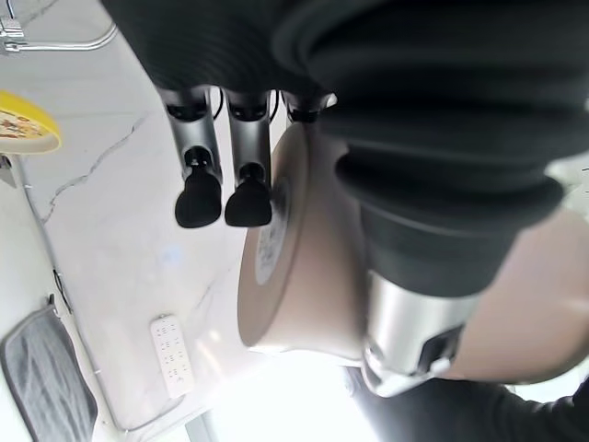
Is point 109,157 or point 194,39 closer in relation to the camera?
point 194,39

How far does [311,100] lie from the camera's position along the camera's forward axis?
0.10 m

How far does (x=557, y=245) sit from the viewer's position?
0.10 metres

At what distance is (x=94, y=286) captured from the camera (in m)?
0.70

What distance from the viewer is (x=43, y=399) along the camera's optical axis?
37.4cm

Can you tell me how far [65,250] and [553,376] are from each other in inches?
34.22

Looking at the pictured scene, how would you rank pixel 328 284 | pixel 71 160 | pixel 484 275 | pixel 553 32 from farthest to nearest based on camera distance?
pixel 71 160 > pixel 328 284 > pixel 484 275 > pixel 553 32

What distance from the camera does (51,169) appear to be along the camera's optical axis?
67.2 centimetres

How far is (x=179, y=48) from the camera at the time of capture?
6.8 cm

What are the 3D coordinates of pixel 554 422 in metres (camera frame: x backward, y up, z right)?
(-0.108, -0.071, 0.098)

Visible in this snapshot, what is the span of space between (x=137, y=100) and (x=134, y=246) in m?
0.40

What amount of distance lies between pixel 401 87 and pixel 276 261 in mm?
67

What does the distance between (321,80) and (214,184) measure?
6.7cm

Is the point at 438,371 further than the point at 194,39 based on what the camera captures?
Yes

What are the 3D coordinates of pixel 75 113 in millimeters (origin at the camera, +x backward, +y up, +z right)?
(-702, 309, -553)

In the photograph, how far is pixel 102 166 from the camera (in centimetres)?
72.5

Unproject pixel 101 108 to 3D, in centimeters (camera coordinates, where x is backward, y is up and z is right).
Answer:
(-73.1, 33.6, -50.8)

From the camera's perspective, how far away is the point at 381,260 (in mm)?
70

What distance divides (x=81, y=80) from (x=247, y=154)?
2.875 ft

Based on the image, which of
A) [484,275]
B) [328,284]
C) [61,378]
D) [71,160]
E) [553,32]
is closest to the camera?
[553,32]

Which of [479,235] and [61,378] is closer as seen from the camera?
[479,235]

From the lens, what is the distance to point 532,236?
0.10 m

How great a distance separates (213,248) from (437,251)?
85.0cm
